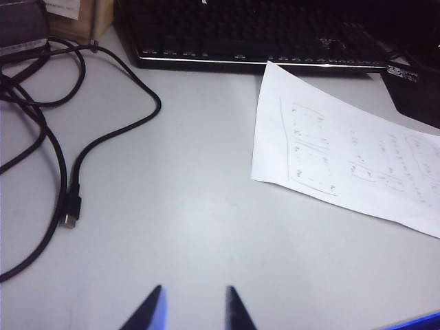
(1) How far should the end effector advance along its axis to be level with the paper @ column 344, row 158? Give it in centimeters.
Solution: 25.6
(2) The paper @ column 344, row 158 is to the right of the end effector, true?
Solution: Yep
